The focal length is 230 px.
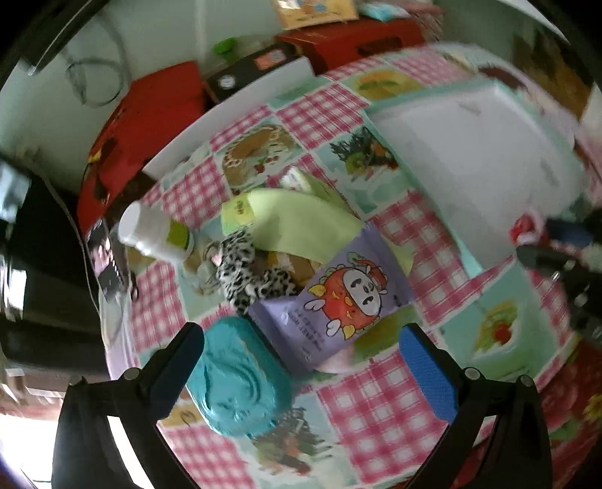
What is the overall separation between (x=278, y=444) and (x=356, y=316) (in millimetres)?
178

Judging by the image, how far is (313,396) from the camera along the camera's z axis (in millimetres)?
196

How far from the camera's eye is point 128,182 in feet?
1.31

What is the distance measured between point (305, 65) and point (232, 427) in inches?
21.65

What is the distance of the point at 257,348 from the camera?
0.14m

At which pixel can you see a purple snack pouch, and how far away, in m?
(338, 293), 0.139 m

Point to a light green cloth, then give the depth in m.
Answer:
(297, 222), 0.172 m

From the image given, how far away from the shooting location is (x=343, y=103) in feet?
0.96

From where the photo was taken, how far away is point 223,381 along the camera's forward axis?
0.445 ft

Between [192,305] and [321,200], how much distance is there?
21.2 cm

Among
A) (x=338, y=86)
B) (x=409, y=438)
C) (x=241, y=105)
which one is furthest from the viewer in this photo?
(x=241, y=105)

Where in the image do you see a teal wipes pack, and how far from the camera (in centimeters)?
(236,380), 13.3 centimeters

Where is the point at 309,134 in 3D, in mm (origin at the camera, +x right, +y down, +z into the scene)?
(13, -174, 291)

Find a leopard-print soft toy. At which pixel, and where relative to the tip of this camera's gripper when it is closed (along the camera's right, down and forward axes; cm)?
(245, 263), offset (-4.0, -3.1, 3.7)

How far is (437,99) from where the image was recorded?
232 millimetres

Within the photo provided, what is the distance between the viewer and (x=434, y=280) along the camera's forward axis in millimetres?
190

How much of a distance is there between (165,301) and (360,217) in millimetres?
282

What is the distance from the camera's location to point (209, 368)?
0.464 ft

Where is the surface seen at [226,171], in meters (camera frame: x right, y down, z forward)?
(-0.112, -0.132, 0.321)

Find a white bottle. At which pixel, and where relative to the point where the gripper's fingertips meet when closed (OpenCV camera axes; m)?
[150, 233], offset (-0.174, -0.064, 0.097)

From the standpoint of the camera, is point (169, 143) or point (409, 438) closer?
point (409, 438)

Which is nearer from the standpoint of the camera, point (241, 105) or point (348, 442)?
point (348, 442)
